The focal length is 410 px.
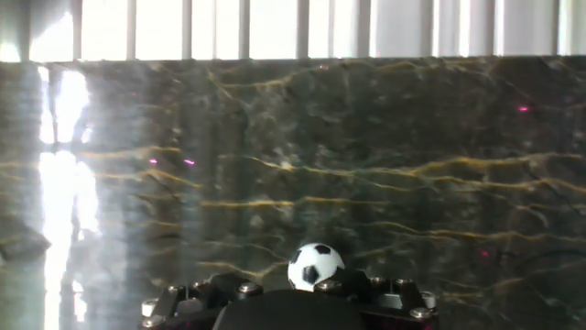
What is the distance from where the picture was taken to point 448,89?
0.870 ft

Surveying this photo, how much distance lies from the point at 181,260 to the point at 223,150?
0.267ft

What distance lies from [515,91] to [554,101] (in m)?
0.02

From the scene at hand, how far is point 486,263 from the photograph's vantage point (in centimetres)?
26.4

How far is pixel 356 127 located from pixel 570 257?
0.510 ft

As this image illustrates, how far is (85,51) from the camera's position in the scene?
0.959 ft

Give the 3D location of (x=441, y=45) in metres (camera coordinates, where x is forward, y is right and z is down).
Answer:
(0.267, 0.094, -0.074)

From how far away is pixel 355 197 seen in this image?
0.894ft

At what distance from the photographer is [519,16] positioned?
0.26 metres

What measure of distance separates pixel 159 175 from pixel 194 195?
2.8 centimetres

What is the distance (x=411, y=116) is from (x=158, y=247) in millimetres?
192

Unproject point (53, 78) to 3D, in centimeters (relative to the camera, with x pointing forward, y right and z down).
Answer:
(29.4, -17.1, -5.8)

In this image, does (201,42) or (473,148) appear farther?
(201,42)

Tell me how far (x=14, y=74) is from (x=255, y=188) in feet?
0.63

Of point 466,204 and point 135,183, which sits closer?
point 466,204

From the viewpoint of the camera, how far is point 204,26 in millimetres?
284

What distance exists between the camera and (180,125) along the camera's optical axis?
0.28 metres

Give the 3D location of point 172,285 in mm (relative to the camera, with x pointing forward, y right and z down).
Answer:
(287, -85, 86)

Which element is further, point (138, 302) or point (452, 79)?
point (138, 302)

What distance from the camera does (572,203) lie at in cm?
25.8

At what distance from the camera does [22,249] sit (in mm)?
299
